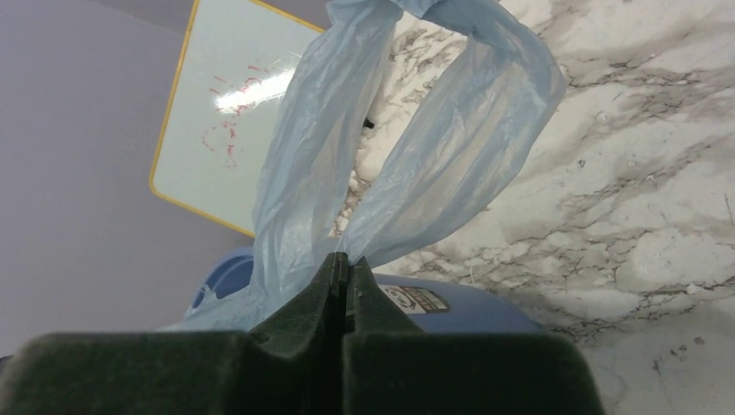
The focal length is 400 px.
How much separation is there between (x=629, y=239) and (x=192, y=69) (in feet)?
1.97

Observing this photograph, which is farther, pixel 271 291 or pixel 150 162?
pixel 150 162

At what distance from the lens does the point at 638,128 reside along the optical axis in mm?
338

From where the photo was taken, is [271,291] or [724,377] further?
[724,377]

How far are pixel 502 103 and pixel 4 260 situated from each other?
0.80m

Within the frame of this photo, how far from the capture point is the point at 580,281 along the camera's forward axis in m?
0.35

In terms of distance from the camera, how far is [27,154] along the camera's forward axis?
648 mm

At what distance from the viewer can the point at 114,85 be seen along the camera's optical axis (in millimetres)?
731

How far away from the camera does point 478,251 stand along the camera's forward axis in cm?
43.8

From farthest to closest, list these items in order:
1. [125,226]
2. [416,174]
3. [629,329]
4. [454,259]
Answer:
[125,226] > [454,259] > [629,329] > [416,174]

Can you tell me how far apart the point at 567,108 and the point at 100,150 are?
0.76 metres

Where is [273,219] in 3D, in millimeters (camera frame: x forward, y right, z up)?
(163, -39, -5)

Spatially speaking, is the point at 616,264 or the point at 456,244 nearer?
the point at 616,264

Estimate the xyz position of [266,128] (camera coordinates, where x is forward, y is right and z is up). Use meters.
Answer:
(0.616, -0.157, 0.123)

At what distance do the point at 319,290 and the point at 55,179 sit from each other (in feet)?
2.55

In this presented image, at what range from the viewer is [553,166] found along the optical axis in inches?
15.32

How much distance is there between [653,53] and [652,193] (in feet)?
0.40

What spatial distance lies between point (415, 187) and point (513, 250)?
29.1 centimetres

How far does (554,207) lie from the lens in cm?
38.3

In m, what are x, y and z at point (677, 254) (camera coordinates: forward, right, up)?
(0.305, 0.240, -0.036)

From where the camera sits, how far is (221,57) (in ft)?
1.93

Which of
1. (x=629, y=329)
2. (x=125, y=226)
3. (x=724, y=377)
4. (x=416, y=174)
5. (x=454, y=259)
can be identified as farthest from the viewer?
(x=125, y=226)

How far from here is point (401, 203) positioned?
152mm
